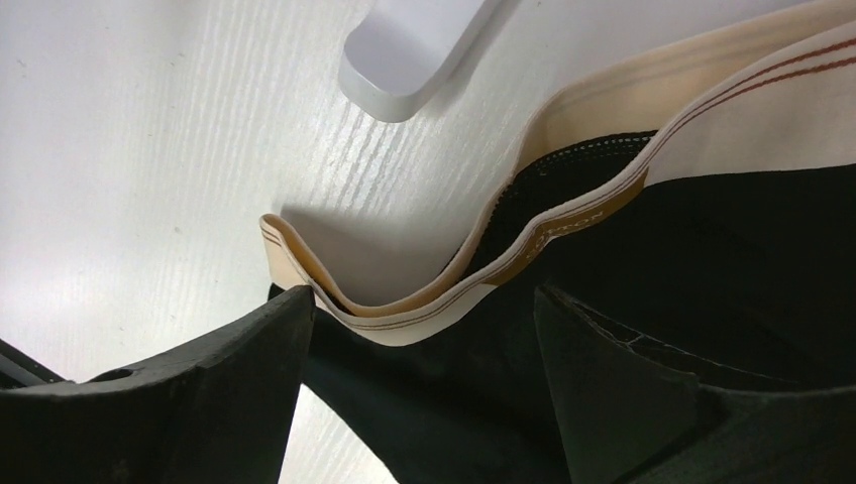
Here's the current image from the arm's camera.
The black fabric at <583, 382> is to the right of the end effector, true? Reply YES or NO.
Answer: YES.
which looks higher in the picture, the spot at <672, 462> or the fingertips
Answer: The fingertips.
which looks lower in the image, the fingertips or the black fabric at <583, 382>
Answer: The black fabric at <583, 382>.
